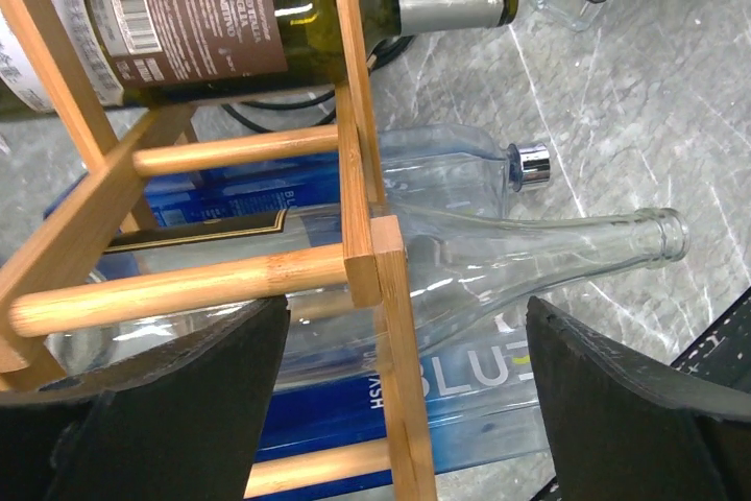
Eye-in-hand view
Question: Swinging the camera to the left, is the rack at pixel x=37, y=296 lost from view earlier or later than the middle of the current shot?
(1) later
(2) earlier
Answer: (1) later

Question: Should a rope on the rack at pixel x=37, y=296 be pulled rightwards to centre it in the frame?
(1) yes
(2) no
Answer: (1) yes

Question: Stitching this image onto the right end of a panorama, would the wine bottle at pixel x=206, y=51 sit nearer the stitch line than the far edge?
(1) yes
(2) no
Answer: (1) yes

